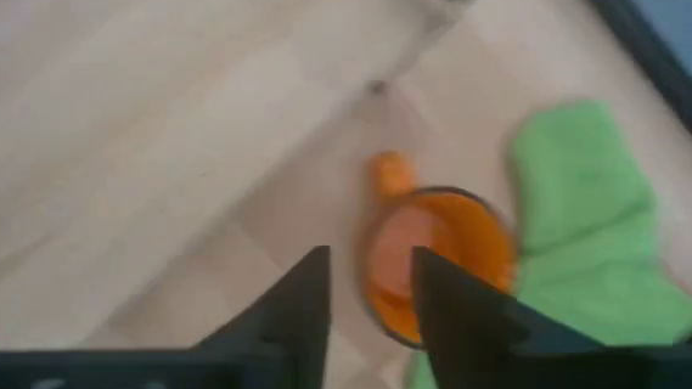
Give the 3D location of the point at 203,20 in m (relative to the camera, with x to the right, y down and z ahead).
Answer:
(-0.075, -0.092, 0.205)

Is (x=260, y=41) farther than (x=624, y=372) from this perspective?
Yes

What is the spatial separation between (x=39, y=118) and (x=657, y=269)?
0.513 m

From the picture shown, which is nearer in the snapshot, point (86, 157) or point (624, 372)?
point (624, 372)

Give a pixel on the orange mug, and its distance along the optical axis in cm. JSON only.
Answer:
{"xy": [468, 238], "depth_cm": 33.0}

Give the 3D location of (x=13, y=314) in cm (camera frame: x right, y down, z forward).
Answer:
(-16.8, 6.1, 19.2)

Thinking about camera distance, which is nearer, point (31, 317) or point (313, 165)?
point (31, 317)

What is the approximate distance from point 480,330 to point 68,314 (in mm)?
213

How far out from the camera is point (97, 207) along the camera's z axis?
19.8 centimetres

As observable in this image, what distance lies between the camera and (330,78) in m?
0.213

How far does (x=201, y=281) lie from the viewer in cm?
34.6

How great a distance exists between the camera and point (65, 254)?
0.196 m

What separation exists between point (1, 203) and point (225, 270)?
18.0 centimetres

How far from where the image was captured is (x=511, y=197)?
379mm

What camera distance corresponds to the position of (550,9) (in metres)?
0.388

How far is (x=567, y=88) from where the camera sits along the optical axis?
15.27 inches

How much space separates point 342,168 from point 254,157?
0.523 feet

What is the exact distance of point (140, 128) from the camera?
0.660 ft
